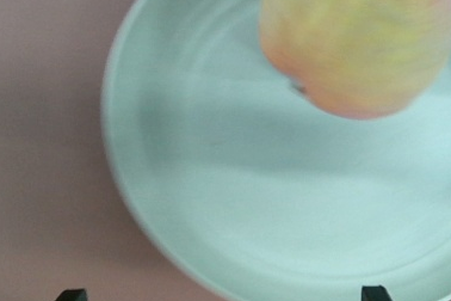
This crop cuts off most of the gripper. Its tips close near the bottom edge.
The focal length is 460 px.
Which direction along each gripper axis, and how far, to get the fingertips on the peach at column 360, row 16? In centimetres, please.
Right 5cm, up 10cm, forward 2cm.
